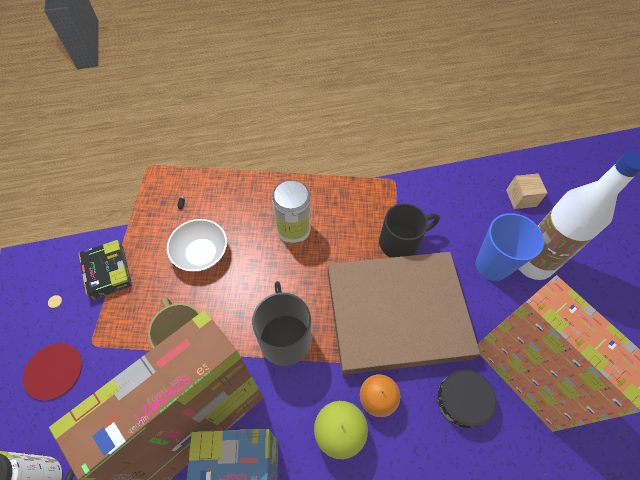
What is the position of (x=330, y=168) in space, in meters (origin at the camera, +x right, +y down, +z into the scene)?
(0.041, -0.281, 1.731)

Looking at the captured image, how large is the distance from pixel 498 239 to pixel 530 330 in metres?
0.256

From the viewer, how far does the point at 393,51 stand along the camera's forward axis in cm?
207.4

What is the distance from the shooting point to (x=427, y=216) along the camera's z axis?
0.806 metres

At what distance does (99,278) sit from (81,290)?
0.175 ft

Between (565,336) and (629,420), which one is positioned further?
(629,420)

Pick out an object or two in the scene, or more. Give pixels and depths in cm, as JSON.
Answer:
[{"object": "coaster", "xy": [52, 371], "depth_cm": 72.8}]

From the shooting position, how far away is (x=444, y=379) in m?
0.720

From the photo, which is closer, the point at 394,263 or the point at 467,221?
the point at 394,263

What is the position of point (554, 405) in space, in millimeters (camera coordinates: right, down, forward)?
(345, 244, 649)

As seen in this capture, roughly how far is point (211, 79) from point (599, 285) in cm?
172.0

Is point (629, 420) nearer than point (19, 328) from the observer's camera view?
Yes

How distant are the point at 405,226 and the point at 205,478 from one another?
21.89 inches

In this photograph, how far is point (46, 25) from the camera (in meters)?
2.132

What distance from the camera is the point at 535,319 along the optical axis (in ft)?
1.886

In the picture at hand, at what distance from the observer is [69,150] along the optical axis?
1758mm

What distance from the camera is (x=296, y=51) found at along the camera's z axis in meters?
2.064

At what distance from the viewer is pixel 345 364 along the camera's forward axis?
2.327 ft
